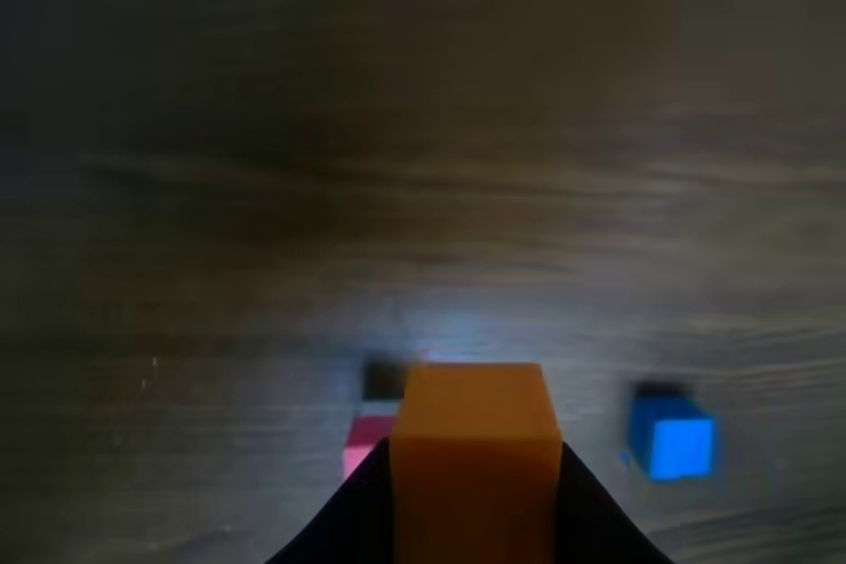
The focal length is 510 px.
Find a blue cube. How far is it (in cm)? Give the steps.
Location: (672, 431)
Opposite edges: (629, 438), (715, 438)
Size in the image = 715 - 629 = 86 px
Physical size ≈ 3.6 cm
Distance = focal length · physical size / size in the image = 510 · 3.6 / 86 = 21.3 cm
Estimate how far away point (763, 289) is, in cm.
23.1
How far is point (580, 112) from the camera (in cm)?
21.1
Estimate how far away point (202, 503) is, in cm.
21.9
